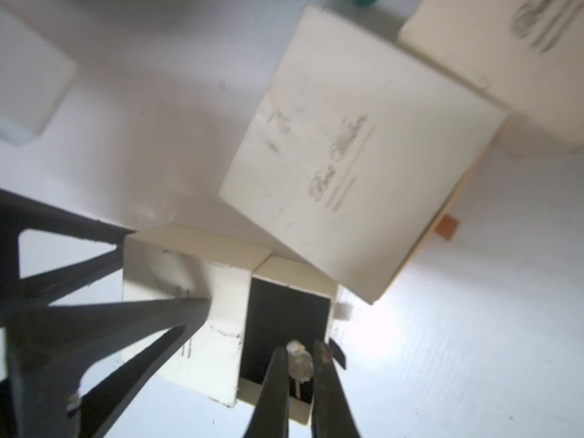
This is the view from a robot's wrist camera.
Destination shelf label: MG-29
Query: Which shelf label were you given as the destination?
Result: The destination shelf label is MG-29.
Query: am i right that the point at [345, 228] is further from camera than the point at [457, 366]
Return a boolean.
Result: false
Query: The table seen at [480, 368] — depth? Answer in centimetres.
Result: Roughly 14.2 centimetres.
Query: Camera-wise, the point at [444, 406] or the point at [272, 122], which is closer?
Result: The point at [272, 122], I think.
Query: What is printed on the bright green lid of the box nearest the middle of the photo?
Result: The lid is cream rather than bright green, and it has faint decorative script-like lettering on it.
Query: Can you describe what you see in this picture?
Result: Several cream-coloured boxes, one of them open with a dark interior, sit on a white surface, with dark gripper fingers reaching in from the edge of the view.
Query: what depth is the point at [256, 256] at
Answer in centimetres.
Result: I'd say 14.7 centimetres.
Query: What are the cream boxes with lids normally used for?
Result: Holding or storing small items
